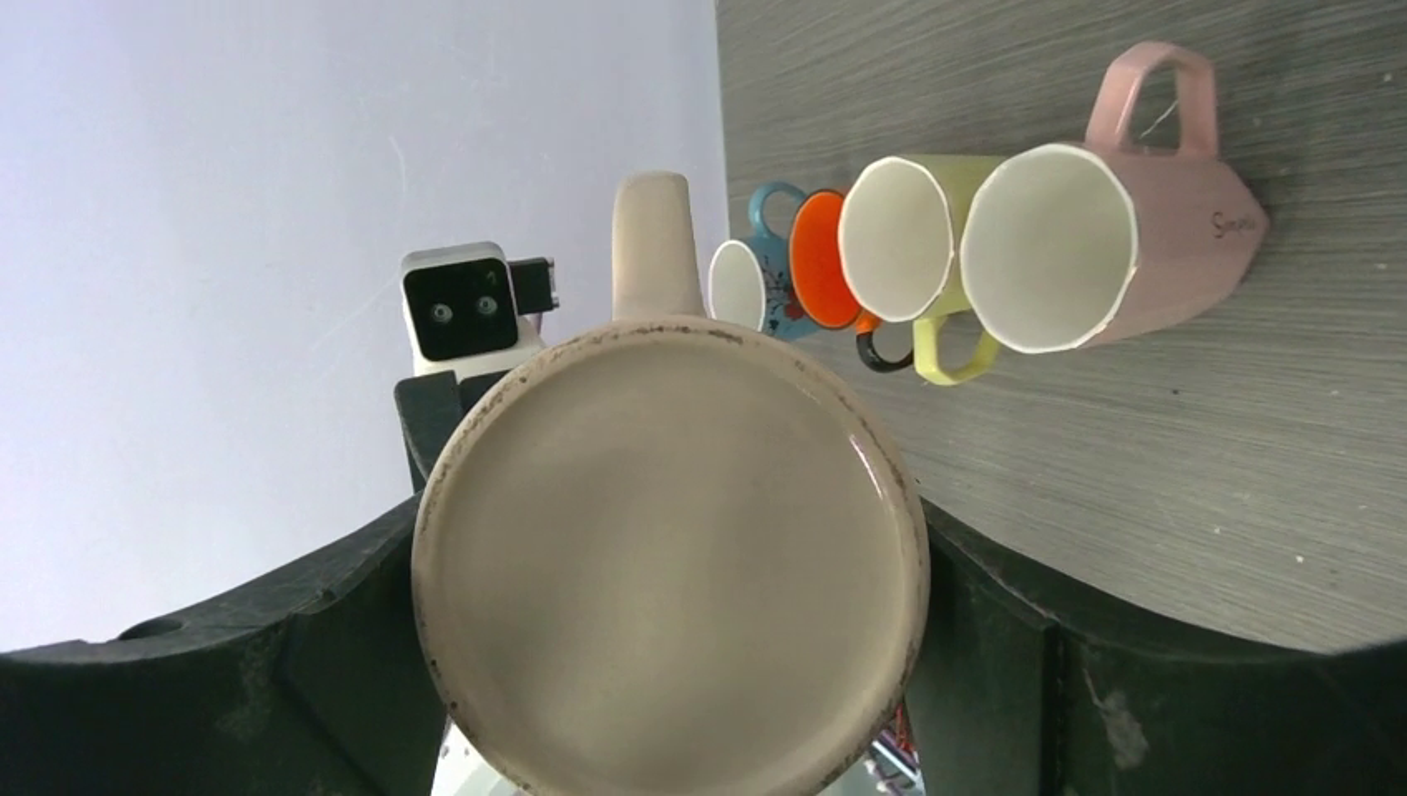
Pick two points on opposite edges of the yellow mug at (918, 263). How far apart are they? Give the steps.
Physical span ≈ 10.9 cm
Edges: (917, 371), (921, 154)
Span in the image = √((921 - 917)² + (371 - 154)²) = 217 px
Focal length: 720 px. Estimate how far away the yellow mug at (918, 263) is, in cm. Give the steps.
Distance from the camera = focal length × physical span / span in the image = 720 × 10.9 / 217 = 36.2 cm
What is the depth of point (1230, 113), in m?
0.32
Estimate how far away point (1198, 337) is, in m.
0.34
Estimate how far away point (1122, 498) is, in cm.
39.3
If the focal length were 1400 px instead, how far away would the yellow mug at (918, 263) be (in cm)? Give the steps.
Distance from the camera = focal length × physical span / span in the image = 1400 × 10.9 / 217 = 70.3 cm
